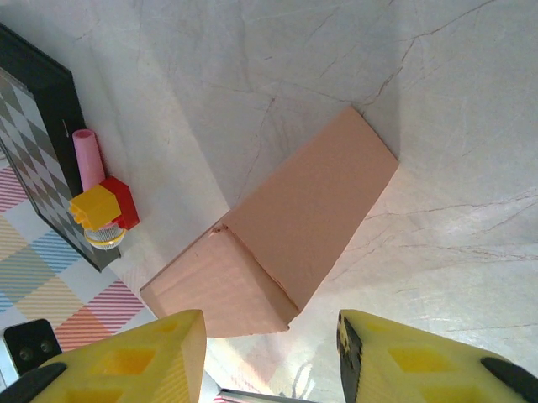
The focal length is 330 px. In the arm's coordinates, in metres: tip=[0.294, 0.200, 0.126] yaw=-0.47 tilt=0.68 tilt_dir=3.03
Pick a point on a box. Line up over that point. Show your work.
Box: pixel (253, 272)
Going straight down, the gripper lands at: (407, 154)
Gap right in the image ≈ -0.016 m
Gap up in the image ≈ 0.000 m
Image right, in the arm's axes = (cos(yaw), sin(yaw)) = (cos(-0.47), sin(-0.47)) = (0.892, -0.453)
Image up, in the arm's axes = (-sin(yaw), cos(yaw)) = (0.453, 0.892)
Move = gap right × image right + gap up × image up = -0.016 × (0.892, -0.453) + 0.000 × (0.453, 0.892) = (-0.014, 0.007) m
Target = tip + move = (0.294, 0.200) + (-0.014, 0.007) = (0.280, 0.207) m
Length of the move = √((-0.014)² + 0.007²) = 0.016 m
Lined up already (within 0.02 m)? 0.016 < 0.02, so yes
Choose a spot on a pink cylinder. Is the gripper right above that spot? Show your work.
Pink cylinder: pixel (88, 159)
Going straight down, the gripper lands at: (407, 154)
Gap right in the image ≈ -0.324 m
Gap up in the image ≈ -0.104 m
Image right, in the arm's axes = (cos(yaw), sin(yaw)) = (cos(-0.47), sin(-0.47)) = (0.892, -0.453)
Image up, in the arm's axes = (-sin(yaw), cos(yaw)) = (0.453, 0.892)
Move = gap right × image right + gap up × image up = -0.324 × (0.892, -0.453) + (-0.104) × (0.453, 0.892) = (-0.336, 0.054) m
Target = tip + move = (0.294, 0.200) + (-0.336, 0.054) = (-0.042, 0.254) m
Length of the move = √((-0.336)² + 0.054²) = 0.340 m
Lined up (within 0.02 m)? 0.340 ≥ 0.02, so no
